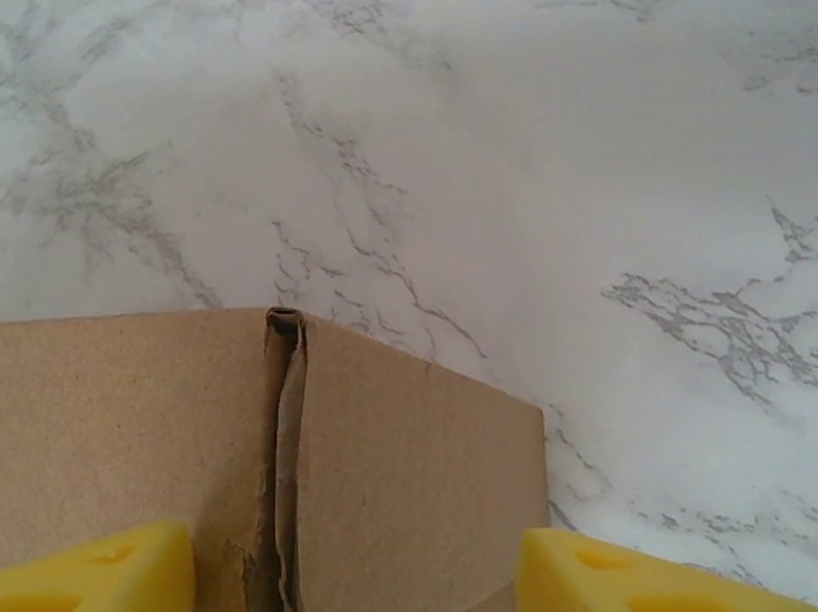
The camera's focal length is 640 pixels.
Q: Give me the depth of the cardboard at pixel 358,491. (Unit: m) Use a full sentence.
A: Judging by eye, the cardboard at pixel 358,491 is 0.105 m from the camera.
